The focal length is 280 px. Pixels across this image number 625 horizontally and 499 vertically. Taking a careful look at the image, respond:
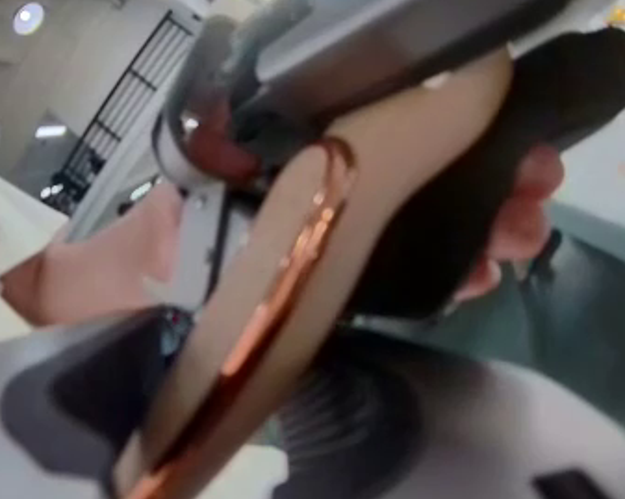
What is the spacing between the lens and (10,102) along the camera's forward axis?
9.953 feet

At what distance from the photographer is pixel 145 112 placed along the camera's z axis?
4.044 meters

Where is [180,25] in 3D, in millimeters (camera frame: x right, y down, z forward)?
(-2107, -4021, 3554)

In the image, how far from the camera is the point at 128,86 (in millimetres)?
3789

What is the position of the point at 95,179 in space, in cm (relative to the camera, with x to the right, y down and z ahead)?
(-431.7, -126.7, 434.8)

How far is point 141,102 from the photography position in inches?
157.26

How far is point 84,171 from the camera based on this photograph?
4334mm

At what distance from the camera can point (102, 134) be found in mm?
4074

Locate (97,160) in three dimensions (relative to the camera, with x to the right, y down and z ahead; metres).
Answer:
(-4.285, -1.667, 4.288)

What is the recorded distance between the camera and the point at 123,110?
396.4cm

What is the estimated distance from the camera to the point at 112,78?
11.857 ft

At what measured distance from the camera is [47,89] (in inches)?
127.73
